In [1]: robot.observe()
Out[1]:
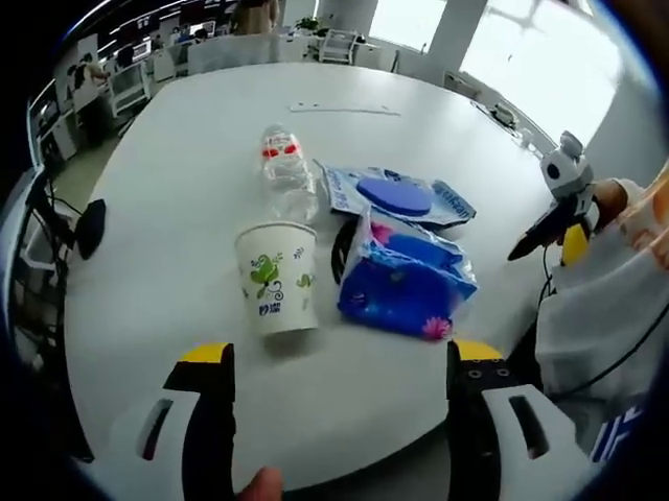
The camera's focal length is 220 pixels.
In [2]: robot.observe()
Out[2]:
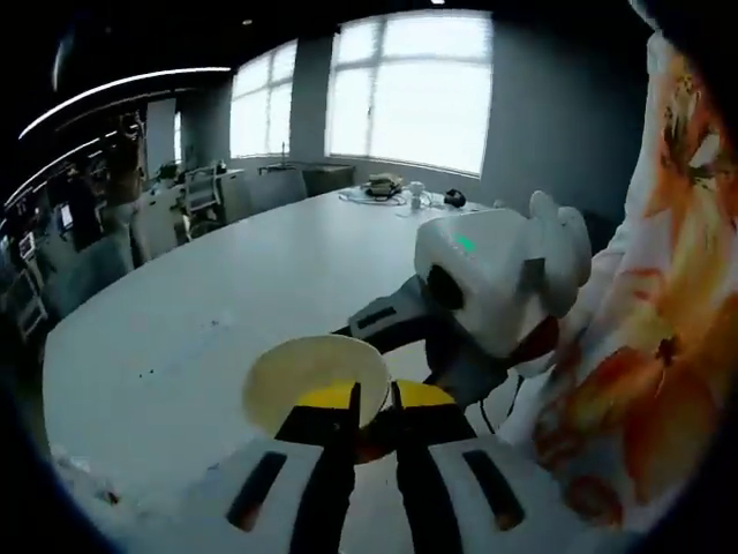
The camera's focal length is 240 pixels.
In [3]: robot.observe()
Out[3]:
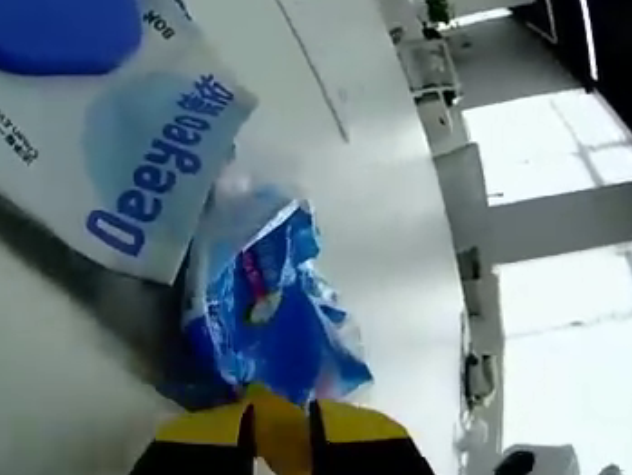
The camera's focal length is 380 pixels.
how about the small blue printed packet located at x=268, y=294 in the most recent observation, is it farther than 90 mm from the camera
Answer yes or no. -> Yes.
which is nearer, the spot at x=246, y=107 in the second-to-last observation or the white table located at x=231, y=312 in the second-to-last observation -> It's the white table located at x=231, y=312 in the second-to-last observation.
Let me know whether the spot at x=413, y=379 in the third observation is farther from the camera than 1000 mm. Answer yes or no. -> No.
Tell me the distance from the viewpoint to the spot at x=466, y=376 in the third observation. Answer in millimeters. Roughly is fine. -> I'd estimate 1239 mm.
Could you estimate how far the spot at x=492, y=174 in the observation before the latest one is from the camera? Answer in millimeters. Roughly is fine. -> Roughly 1787 mm from the viewpoint.
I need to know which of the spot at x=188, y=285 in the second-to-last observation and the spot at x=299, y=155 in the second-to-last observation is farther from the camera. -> The spot at x=299, y=155 in the second-to-last observation is more distant.
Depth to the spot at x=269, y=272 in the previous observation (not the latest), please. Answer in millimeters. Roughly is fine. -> 642 mm, roughly.
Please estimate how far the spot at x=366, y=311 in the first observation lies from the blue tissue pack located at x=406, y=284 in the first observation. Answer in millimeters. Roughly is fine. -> My estimate is 43 mm.
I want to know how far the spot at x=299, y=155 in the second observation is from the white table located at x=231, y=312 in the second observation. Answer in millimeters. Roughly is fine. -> Best guess: 2779 mm.
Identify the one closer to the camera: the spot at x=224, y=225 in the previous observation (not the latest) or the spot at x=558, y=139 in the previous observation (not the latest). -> The spot at x=558, y=139 in the previous observation (not the latest) is closer.
